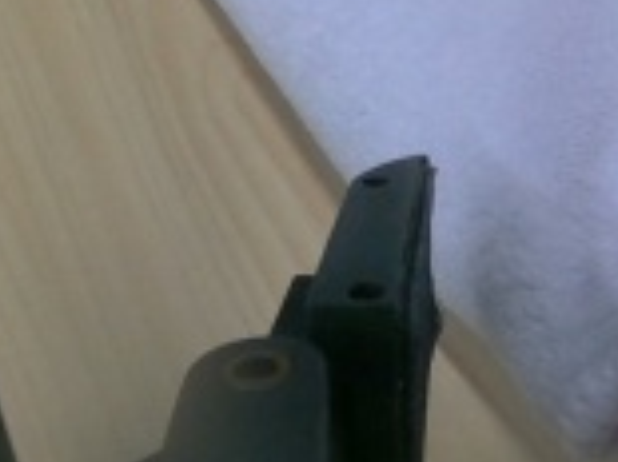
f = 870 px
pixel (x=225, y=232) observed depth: 18.3 centimetres
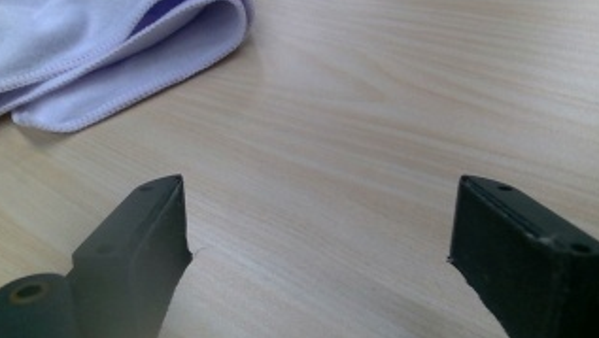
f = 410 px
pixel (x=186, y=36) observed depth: 22.4 centimetres
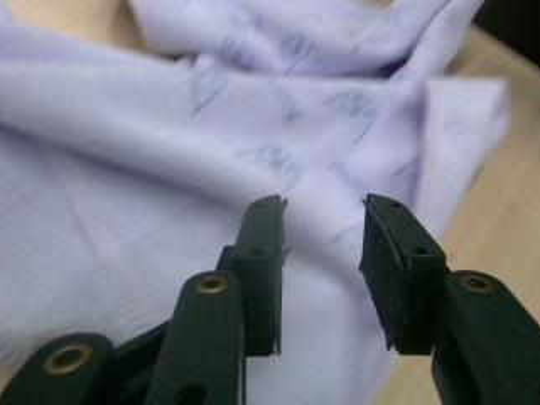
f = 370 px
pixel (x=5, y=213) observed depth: 12.2 centimetres
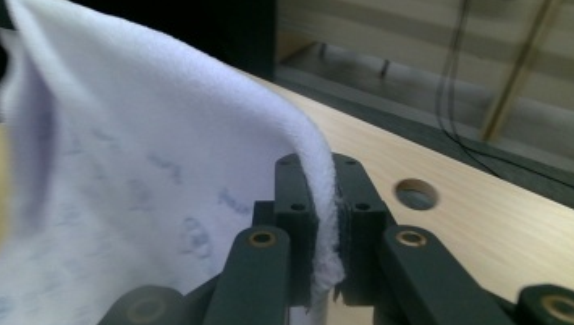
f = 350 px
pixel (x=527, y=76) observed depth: 124.4 centimetres
